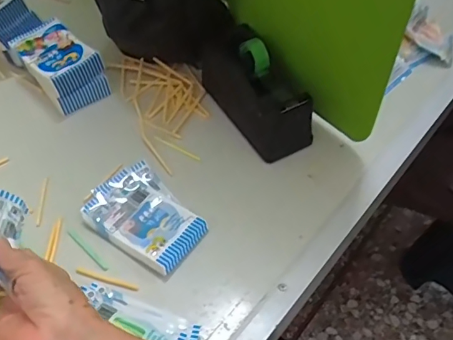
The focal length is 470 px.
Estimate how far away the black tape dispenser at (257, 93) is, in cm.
52.4
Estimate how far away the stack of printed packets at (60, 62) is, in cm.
58.7
